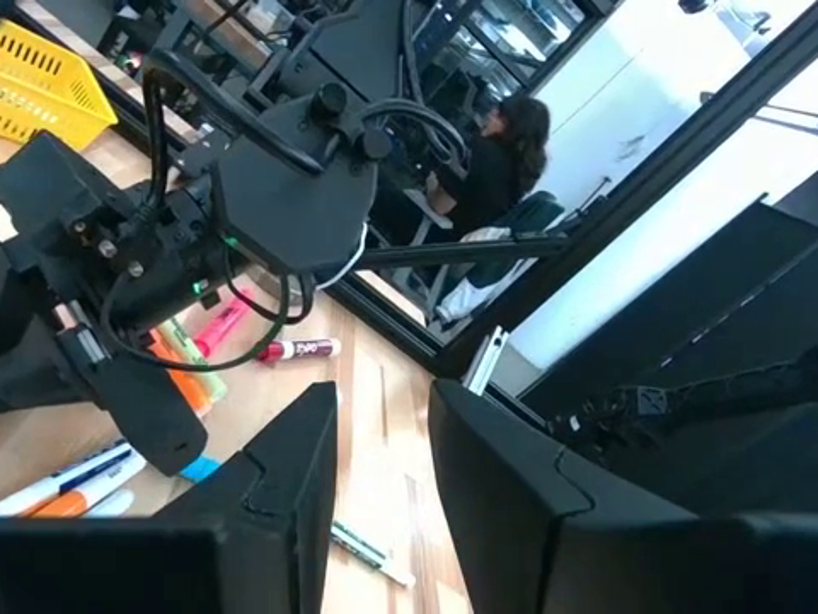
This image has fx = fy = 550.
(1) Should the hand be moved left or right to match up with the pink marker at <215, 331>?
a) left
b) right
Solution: a
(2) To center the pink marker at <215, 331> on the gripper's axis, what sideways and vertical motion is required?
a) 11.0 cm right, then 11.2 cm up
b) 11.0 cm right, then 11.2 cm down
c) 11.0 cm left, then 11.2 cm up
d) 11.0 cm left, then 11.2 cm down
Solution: d
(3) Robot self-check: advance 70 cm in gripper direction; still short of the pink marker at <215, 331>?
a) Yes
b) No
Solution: b
